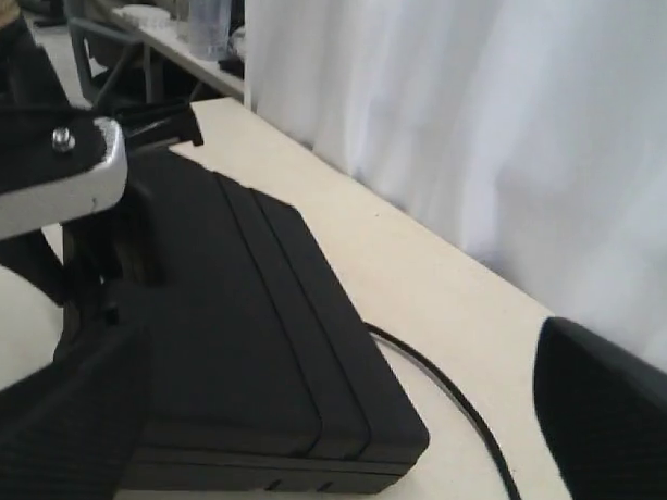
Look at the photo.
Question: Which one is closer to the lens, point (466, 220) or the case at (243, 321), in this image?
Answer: the case at (243, 321)

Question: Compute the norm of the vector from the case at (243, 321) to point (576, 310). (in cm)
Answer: 38.5 centimetres

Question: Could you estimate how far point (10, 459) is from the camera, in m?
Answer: 0.072 metres

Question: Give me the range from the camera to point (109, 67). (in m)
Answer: 1.389 metres

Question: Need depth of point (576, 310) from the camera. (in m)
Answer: 0.558 metres

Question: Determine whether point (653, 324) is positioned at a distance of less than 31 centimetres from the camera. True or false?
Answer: false

